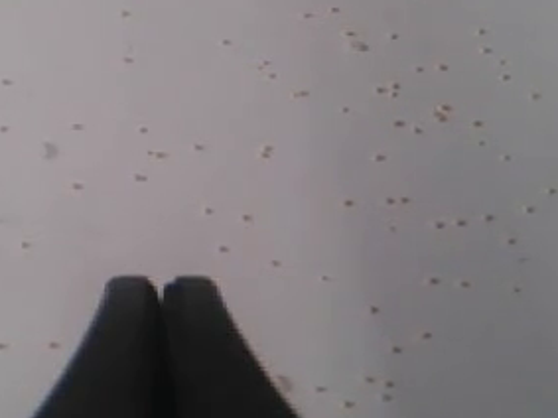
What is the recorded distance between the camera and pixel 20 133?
27.2cm

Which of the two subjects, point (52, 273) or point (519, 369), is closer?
point (52, 273)

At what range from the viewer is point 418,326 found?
28.7cm

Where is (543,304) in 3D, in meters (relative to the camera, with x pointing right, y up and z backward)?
(0.074, -0.026, -0.295)

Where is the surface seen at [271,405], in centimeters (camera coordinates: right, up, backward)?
(-0.1, -1.7, -8.9)

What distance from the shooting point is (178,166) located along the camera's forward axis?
0.917ft

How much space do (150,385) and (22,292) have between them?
184 millimetres

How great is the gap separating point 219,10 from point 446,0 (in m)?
0.070

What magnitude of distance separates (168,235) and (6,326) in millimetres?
51

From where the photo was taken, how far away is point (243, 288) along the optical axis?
278 millimetres

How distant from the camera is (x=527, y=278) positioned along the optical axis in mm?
295

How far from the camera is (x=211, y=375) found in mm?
93

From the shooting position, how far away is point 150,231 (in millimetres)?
275

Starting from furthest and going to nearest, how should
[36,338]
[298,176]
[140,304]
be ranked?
[298,176], [36,338], [140,304]

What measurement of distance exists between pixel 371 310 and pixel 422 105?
6.3cm

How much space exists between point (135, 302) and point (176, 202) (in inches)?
6.75

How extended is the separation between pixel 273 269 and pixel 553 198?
8.6cm

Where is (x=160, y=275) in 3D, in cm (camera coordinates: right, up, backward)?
(-3.3, -1.9, -27.5)

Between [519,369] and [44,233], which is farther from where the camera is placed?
[519,369]

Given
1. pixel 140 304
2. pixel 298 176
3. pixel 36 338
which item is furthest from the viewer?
pixel 298 176

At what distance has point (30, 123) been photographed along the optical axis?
0.273m

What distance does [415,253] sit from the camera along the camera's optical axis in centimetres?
29.0
